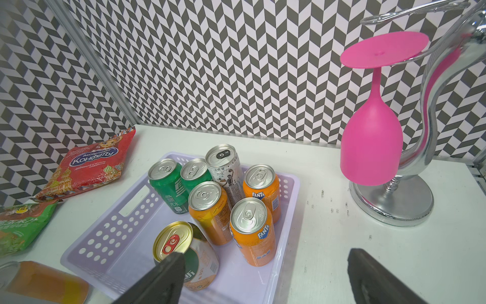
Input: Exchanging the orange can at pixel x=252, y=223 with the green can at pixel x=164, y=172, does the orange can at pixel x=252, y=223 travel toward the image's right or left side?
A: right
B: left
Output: B
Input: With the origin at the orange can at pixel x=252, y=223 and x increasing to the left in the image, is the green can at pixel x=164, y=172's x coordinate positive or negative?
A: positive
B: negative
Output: A
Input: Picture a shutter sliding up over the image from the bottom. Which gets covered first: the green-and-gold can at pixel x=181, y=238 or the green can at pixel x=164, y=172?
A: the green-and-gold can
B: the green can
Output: A
